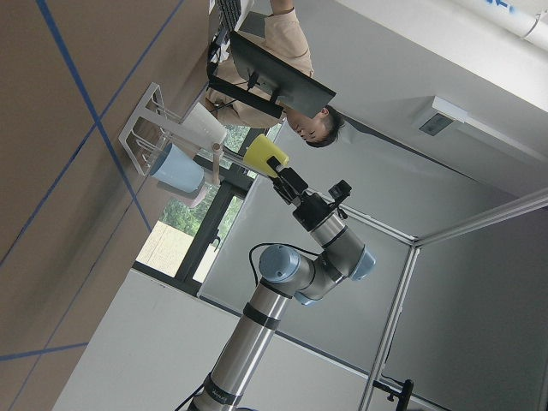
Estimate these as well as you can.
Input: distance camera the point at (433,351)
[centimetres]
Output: 275.2 centimetres
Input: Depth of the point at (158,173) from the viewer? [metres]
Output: 0.740 metres
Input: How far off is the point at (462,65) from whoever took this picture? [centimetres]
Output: 226.2 centimetres
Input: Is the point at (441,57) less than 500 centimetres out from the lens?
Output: yep
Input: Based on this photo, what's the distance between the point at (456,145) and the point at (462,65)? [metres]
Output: 0.790 metres
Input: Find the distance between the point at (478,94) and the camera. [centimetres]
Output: 240.7 centimetres
